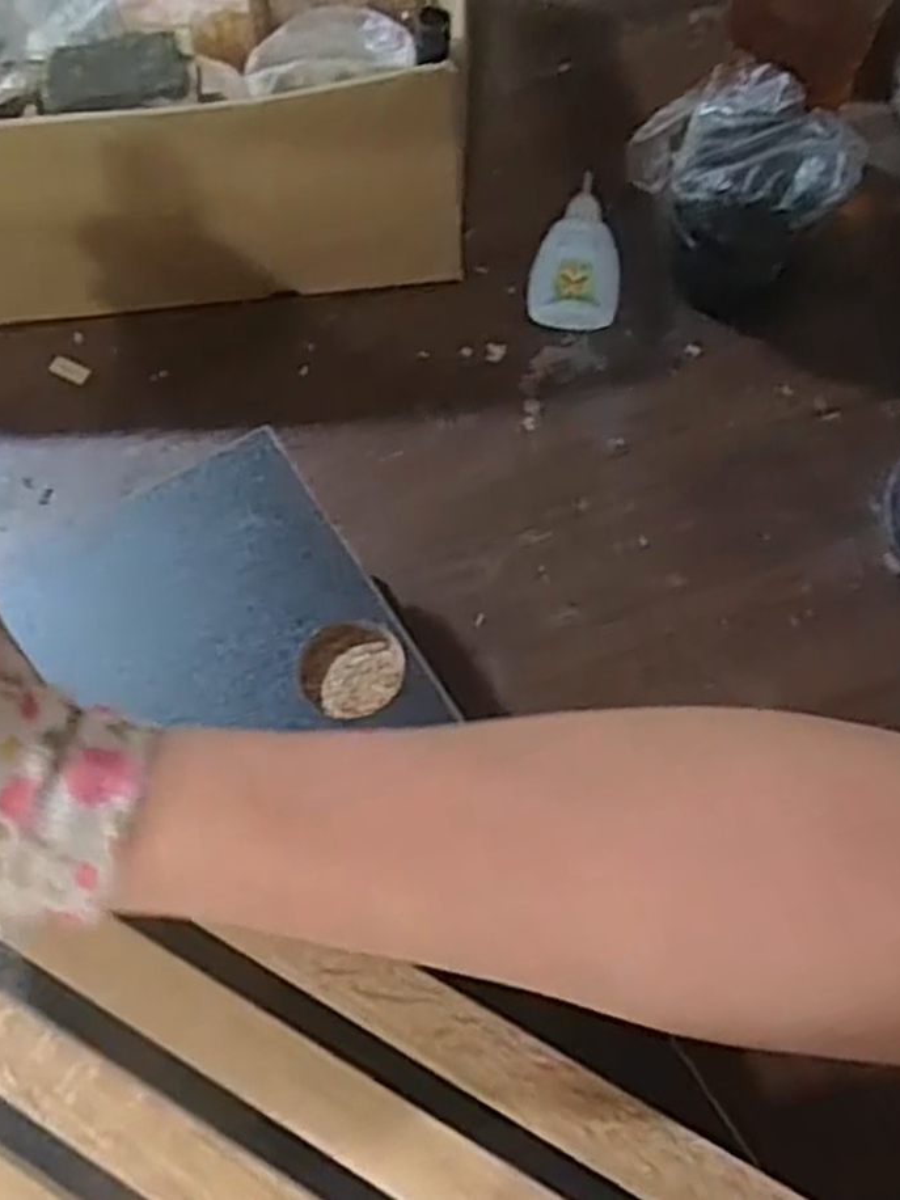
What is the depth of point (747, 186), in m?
0.441
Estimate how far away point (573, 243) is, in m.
0.507
